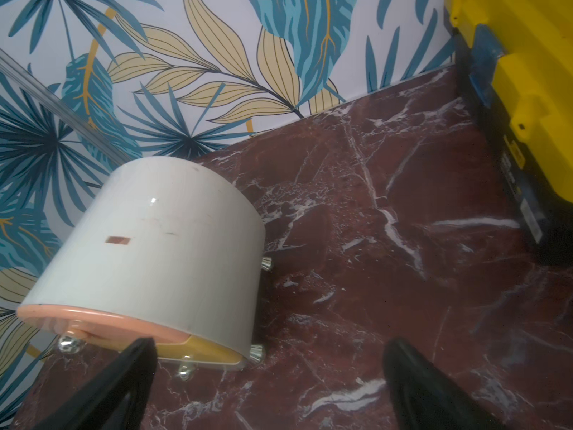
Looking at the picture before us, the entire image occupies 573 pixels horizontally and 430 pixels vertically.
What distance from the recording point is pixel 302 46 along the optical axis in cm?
52.3

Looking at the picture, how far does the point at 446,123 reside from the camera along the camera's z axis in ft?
1.38

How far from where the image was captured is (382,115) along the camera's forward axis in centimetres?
49.6

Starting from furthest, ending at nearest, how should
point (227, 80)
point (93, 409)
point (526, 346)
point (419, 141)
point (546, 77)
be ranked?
point (227, 80)
point (419, 141)
point (526, 346)
point (546, 77)
point (93, 409)

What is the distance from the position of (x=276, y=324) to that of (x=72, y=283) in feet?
0.84

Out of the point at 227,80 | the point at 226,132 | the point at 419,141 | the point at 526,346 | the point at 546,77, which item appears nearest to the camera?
the point at 546,77

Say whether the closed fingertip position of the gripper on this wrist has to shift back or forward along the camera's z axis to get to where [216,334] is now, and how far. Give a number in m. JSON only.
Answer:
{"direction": "forward", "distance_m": 0.128}

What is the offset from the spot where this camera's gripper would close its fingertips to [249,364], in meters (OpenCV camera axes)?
(-0.048, 0.152, 0.252)

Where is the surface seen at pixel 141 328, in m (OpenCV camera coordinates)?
(-0.116, 0.085, 0.185)

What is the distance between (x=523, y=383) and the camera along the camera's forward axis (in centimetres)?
23.8

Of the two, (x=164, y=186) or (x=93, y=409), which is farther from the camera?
(x=164, y=186)

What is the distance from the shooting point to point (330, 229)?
410mm

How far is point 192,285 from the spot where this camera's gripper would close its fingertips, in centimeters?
14.5

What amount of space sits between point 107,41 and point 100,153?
15.29 inches

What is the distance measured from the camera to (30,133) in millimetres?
630

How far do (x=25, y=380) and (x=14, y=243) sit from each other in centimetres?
32.5

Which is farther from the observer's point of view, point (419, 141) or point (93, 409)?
point (419, 141)

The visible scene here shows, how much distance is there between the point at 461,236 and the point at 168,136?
78.8 cm

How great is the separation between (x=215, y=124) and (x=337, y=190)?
1.463 ft

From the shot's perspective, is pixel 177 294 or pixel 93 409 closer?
pixel 93 409

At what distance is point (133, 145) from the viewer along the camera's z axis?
0.80 m

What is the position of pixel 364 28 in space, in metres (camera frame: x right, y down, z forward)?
(0.153, -0.345, 0.489)

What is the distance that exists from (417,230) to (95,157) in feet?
3.17

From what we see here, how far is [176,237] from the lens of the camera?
0.23 m

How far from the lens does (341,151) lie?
49.3 cm

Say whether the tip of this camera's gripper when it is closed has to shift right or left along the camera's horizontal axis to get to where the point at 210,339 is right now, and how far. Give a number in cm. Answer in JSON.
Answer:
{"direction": "left", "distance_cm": 6.3}

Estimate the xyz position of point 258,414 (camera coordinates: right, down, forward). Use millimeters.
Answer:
(-37, 238, 310)
